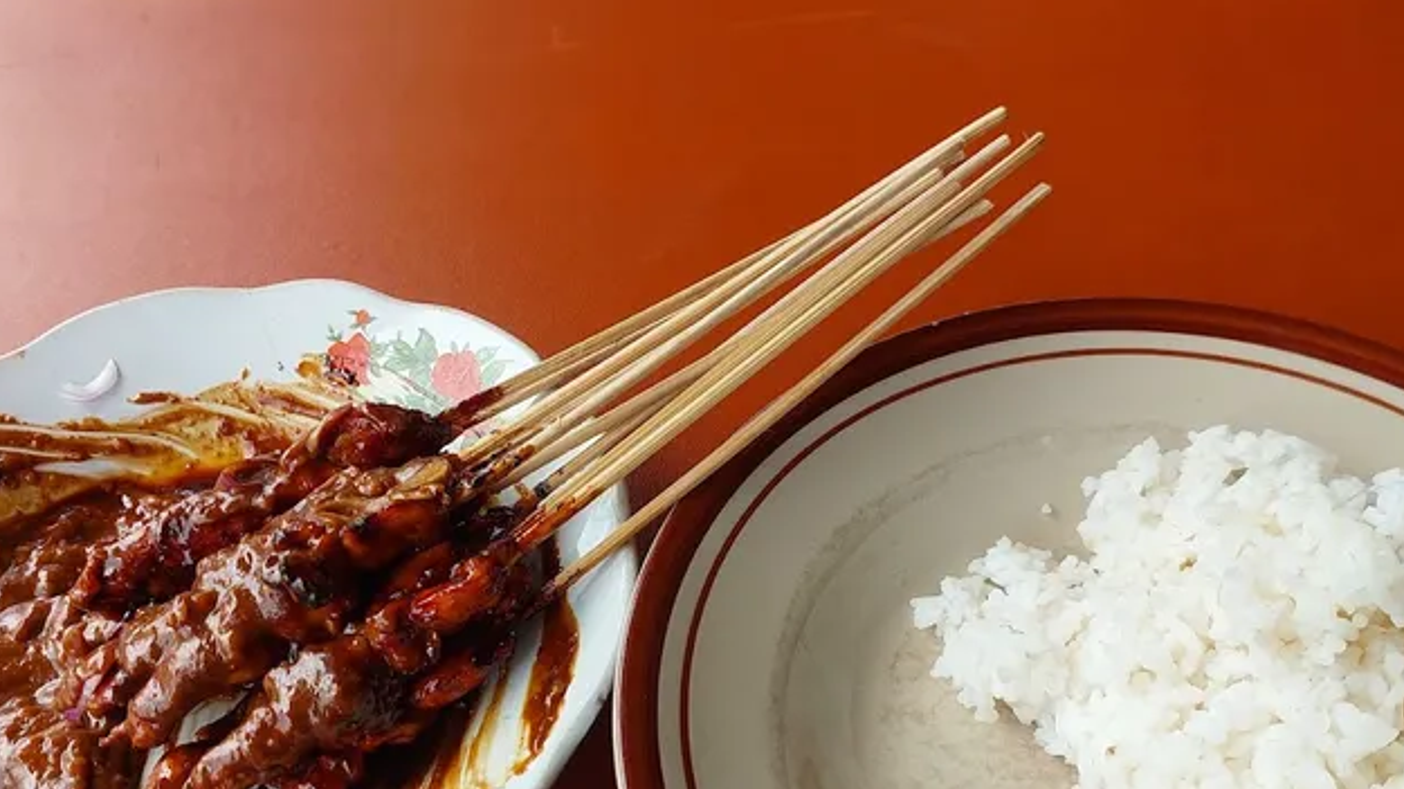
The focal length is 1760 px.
Need depth of the grilled meat satay at column 252, row 502 from the camera. -> About 39.5 centimeters
